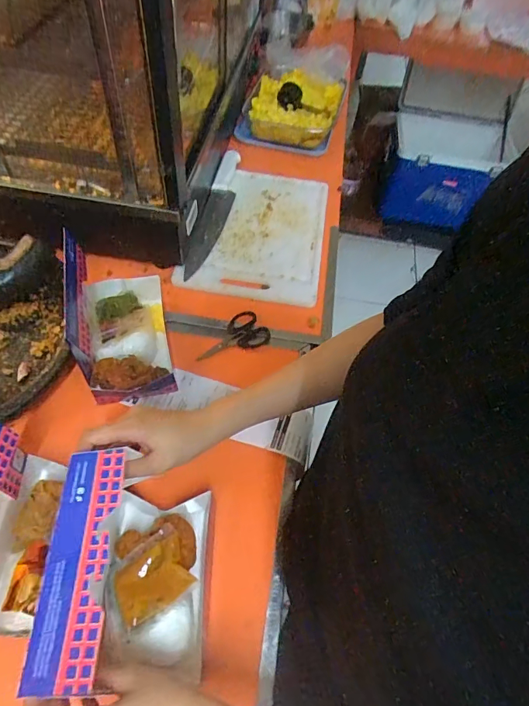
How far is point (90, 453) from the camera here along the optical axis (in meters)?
0.39

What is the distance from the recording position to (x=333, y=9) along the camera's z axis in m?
1.21

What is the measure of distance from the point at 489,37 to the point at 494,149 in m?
0.54

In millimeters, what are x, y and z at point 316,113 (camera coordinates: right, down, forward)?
(118, -539, 973)

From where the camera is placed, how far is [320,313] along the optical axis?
0.68 m

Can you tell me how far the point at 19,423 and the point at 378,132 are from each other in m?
1.80

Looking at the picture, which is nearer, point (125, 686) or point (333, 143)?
point (125, 686)

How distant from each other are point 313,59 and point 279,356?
766 mm

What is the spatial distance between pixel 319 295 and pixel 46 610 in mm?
551

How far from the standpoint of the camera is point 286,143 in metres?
0.94

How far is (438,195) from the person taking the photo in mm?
1745

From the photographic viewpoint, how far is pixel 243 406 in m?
0.45

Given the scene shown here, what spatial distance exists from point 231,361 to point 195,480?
0.20 meters

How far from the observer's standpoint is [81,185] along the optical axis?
0.65m

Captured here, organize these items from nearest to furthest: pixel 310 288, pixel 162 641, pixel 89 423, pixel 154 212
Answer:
pixel 162 641
pixel 89 423
pixel 154 212
pixel 310 288

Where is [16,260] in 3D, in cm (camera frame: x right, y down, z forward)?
(-34.8, -13.0, 60.6)

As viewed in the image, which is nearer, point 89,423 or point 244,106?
point 89,423

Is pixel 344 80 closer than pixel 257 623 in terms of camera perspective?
No

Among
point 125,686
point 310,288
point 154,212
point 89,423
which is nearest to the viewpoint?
point 125,686

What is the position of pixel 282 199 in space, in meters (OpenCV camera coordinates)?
(0.036, -0.303, 0.853)

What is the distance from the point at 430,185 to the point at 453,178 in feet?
0.34

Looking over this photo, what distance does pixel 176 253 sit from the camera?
738 millimetres

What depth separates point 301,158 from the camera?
37.25 inches
